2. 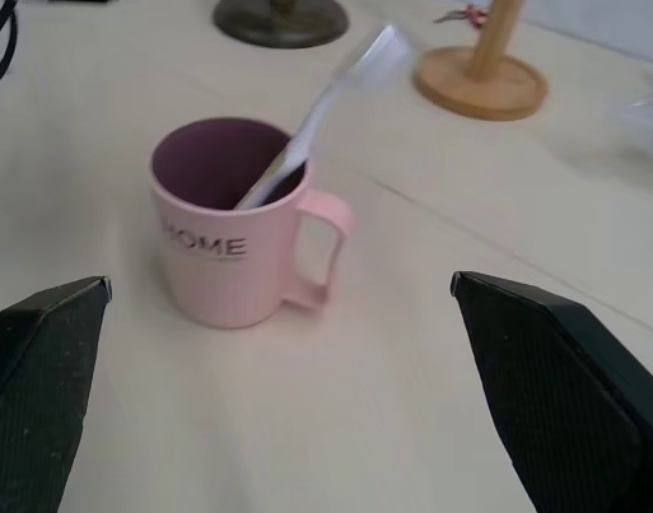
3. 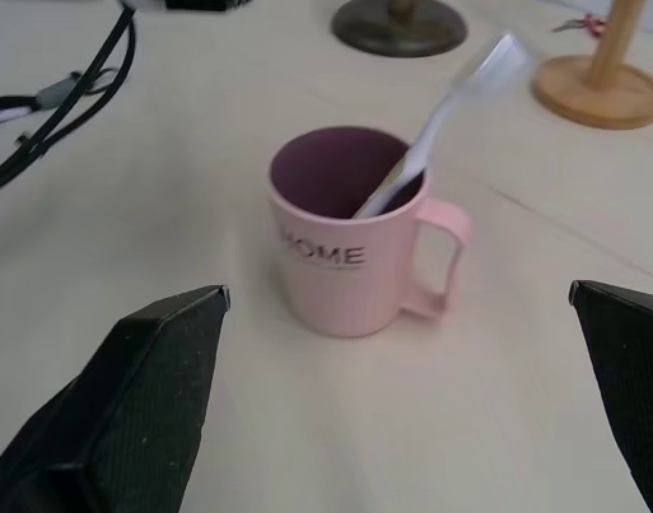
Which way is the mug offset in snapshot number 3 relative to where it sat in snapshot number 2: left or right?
right
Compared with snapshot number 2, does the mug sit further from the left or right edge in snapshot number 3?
left
